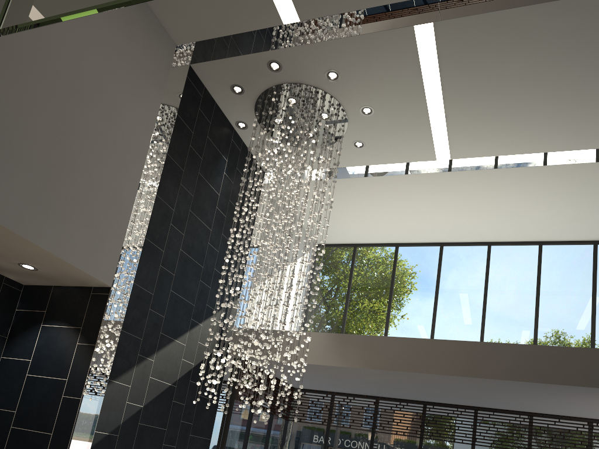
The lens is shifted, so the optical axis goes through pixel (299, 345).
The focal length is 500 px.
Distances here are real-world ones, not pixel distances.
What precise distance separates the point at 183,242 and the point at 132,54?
6.95 feet

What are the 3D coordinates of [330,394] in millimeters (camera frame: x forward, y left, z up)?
(9648, -587, -933)

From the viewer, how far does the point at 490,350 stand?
6659 mm

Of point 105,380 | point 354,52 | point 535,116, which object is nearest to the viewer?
point 105,380

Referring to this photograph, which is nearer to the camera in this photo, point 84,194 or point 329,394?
point 84,194

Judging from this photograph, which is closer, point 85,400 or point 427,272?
point 85,400

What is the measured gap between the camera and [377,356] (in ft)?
23.6

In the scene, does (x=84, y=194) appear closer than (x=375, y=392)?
Yes

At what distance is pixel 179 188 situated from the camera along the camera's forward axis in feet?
20.7

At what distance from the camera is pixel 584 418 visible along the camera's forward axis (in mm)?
8083

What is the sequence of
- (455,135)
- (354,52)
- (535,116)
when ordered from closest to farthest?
(354,52) < (535,116) < (455,135)

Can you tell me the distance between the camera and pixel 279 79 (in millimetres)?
6348

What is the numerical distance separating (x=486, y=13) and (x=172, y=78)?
355 centimetres

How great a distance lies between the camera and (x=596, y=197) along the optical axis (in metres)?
7.62

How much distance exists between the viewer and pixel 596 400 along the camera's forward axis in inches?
266

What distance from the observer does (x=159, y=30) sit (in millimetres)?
5796

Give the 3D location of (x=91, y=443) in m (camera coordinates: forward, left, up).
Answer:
(5.23, 2.16, -1.01)

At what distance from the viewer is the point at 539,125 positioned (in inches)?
251

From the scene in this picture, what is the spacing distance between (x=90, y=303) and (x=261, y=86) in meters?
3.57

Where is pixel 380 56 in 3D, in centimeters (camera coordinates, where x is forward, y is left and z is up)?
(575, -92, 330)

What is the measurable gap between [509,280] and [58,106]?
761 centimetres

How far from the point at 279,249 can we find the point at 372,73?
92.7 inches

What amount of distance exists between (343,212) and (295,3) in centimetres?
425
